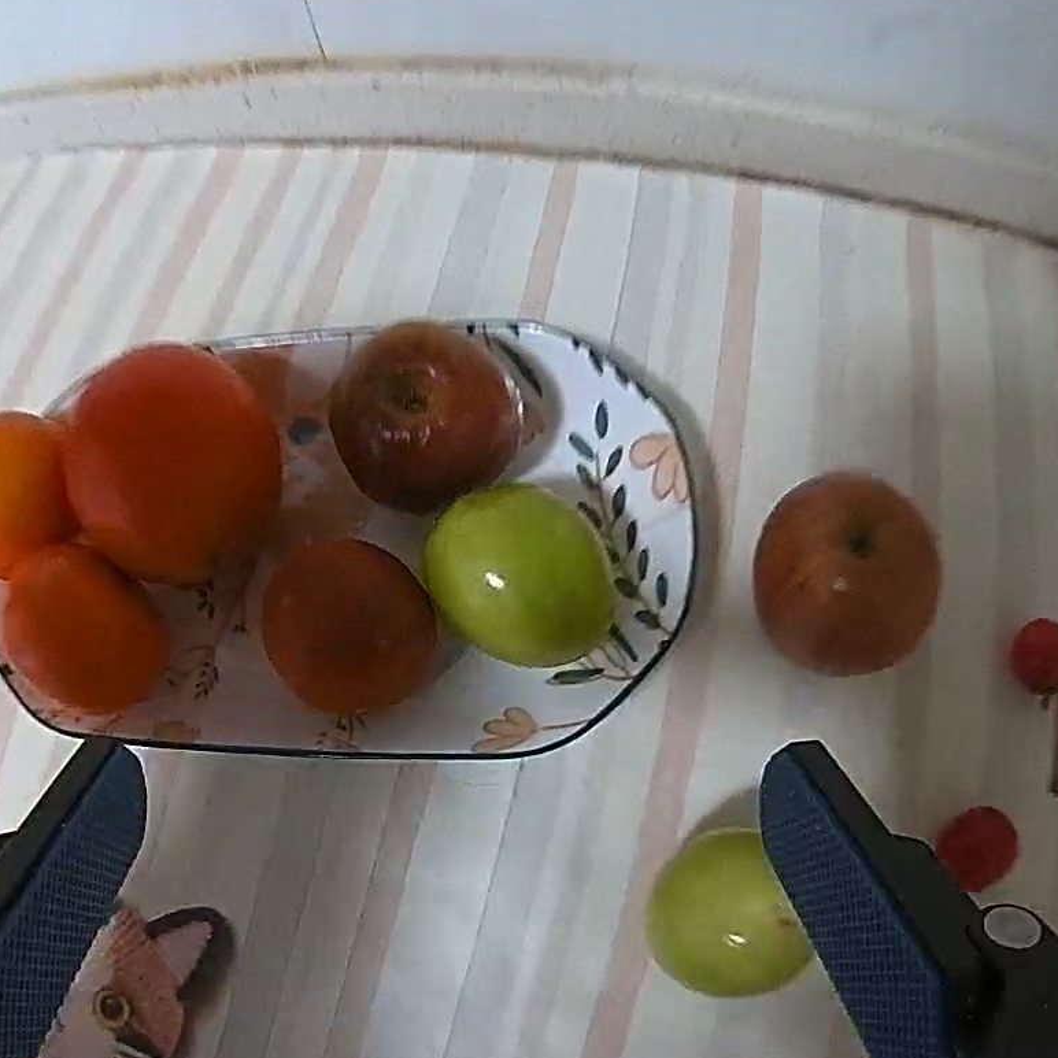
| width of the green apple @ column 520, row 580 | 5.3 centimeters |
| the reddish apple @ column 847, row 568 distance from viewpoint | 23.0 centimeters |
